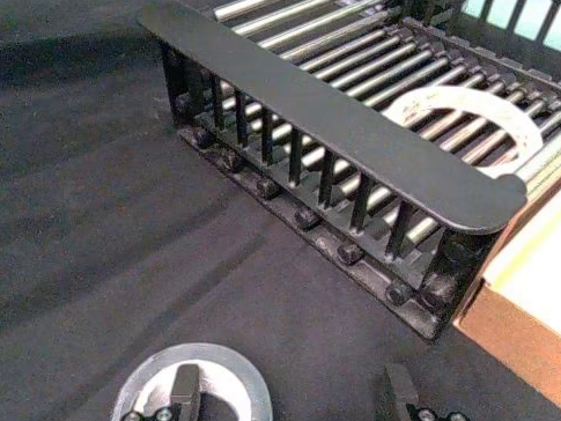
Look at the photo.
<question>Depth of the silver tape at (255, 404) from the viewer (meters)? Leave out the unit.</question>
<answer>0.162</answer>
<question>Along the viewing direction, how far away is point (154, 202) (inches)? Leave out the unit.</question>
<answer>10.7</answer>
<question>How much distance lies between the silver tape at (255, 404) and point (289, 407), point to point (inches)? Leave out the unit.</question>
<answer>1.1</answer>
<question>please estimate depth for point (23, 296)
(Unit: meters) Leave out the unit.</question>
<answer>0.224</answer>
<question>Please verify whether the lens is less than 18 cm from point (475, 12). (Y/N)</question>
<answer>N</answer>
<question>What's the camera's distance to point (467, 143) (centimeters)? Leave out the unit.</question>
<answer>30.8</answer>
